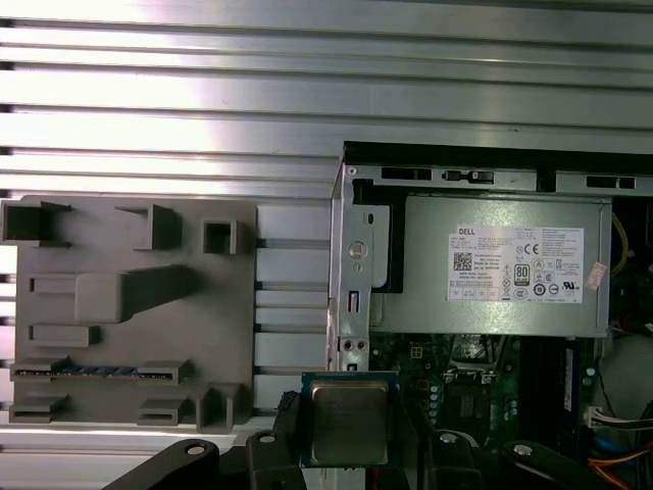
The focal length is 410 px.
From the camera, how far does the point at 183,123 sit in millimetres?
380

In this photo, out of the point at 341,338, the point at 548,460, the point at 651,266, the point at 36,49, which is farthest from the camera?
the point at 36,49

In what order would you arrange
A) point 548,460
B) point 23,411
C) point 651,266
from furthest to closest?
point 23,411, point 651,266, point 548,460

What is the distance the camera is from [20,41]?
1.241ft

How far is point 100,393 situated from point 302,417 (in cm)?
30.7

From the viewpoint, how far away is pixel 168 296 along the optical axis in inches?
13.02

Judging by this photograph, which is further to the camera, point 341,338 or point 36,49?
point 36,49

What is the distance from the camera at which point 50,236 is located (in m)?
0.371

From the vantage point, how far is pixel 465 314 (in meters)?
0.225

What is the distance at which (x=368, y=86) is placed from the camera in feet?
1.256

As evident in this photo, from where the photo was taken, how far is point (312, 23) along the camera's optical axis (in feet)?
1.249

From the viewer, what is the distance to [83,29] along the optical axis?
37.9cm

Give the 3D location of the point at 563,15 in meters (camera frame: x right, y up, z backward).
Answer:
(0.230, 0.226, -0.385)

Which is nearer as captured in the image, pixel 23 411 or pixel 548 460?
pixel 548 460

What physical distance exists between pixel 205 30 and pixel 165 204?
0.558 ft

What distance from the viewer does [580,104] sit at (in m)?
0.387

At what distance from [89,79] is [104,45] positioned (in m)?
0.035

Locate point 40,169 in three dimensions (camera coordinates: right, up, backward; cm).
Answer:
(-27.0, 7.6, -37.9)

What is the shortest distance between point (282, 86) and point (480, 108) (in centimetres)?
19.0

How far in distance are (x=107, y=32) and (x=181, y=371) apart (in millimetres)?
324

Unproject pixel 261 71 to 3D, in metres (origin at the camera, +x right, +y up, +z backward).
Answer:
(-0.060, 0.169, -0.381)

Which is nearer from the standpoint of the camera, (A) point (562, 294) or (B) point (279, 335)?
(A) point (562, 294)

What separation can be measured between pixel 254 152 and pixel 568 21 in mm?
328
